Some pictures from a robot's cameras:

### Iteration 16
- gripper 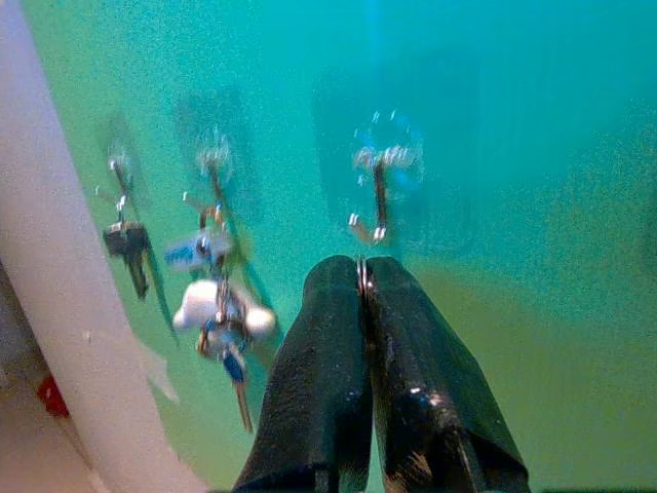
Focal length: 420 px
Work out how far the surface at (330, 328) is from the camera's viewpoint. around 7.0 centimeters
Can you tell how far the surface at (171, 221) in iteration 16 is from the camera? around 23.4 centimeters
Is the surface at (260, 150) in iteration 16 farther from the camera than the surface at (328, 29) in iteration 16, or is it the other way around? the surface at (260, 150) in iteration 16

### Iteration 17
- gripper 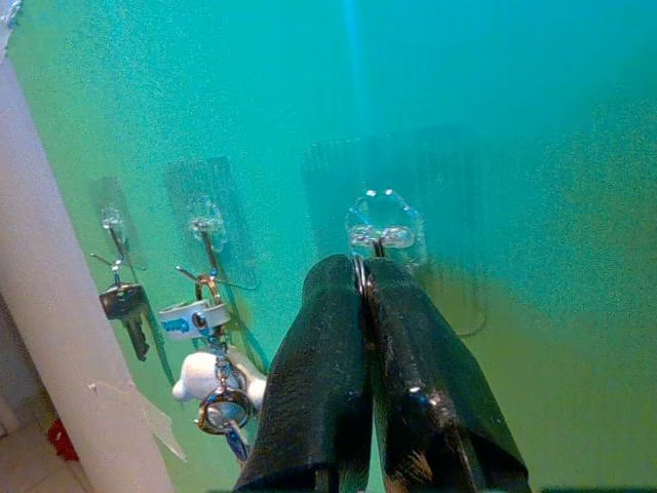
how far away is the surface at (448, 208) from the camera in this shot around 10.3 centimeters
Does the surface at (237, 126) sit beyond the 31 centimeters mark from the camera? no
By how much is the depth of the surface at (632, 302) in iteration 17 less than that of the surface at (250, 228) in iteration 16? 10.2 centimeters

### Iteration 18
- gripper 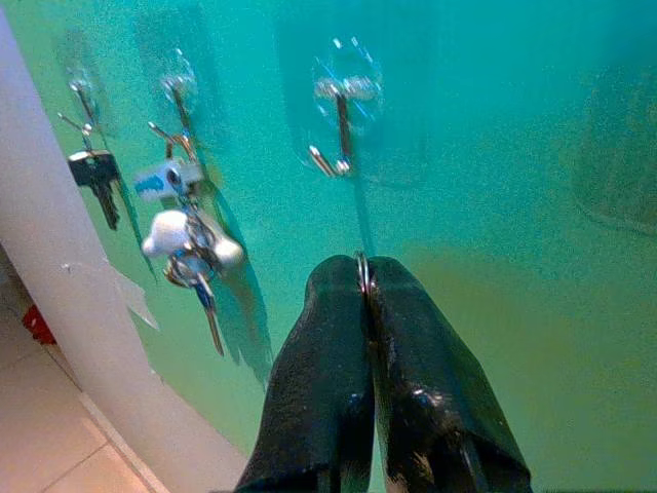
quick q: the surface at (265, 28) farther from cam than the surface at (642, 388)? yes
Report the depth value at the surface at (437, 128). around 11.2 centimeters
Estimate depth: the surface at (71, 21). around 21.4 centimeters
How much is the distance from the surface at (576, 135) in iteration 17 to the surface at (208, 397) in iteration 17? around 16.8 centimeters
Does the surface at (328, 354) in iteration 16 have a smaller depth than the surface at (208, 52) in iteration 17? yes
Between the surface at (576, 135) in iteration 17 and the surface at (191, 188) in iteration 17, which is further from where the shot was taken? the surface at (191, 188) in iteration 17
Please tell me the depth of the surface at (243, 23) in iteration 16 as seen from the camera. around 14.6 centimeters
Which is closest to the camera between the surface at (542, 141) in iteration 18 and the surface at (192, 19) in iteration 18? the surface at (542, 141) in iteration 18
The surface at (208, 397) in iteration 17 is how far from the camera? around 18.0 centimeters
